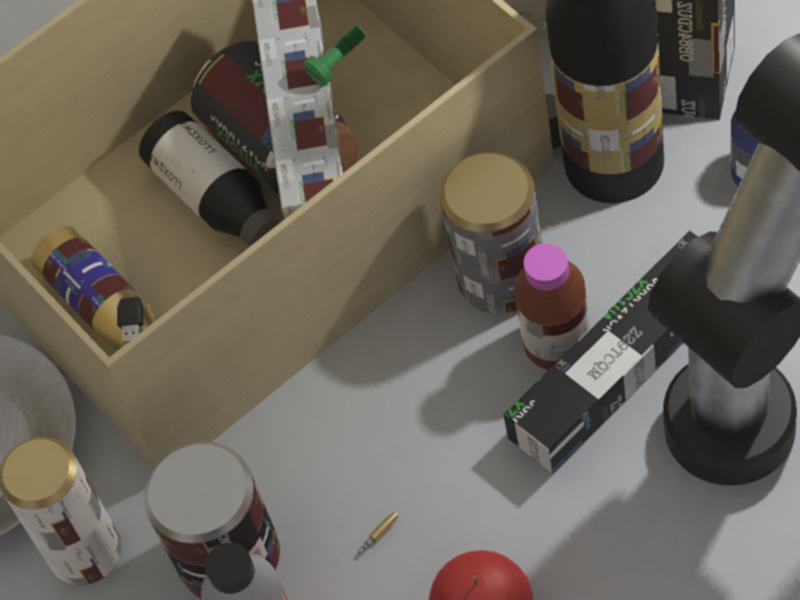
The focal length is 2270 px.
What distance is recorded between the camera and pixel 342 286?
5.339 feet

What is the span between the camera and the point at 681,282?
1432mm

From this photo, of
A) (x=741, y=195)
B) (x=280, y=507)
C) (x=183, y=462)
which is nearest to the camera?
(x=741, y=195)

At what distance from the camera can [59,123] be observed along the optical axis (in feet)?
5.63

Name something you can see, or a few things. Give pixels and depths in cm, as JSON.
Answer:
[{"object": "plug", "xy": [130, 317], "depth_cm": 164.3}, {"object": "bottle", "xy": [86, 282], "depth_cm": 167.2}]

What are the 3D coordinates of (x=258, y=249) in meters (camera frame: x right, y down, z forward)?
(-0.095, -0.034, 1.520)

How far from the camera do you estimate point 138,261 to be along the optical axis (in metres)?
1.73

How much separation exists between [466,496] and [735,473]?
0.618ft

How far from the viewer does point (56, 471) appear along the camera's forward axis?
1.49 meters

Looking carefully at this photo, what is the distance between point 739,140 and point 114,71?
0.47 meters

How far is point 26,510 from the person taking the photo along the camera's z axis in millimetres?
1490

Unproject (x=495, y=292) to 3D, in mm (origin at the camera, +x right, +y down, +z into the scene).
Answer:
(69, -5, 1634)

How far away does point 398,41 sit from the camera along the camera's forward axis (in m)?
1.80

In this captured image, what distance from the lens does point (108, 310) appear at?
1.66 metres

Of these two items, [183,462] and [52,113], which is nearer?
[183,462]

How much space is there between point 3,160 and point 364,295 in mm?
292

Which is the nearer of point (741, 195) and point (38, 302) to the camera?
point (741, 195)

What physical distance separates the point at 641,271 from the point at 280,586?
377 millimetres
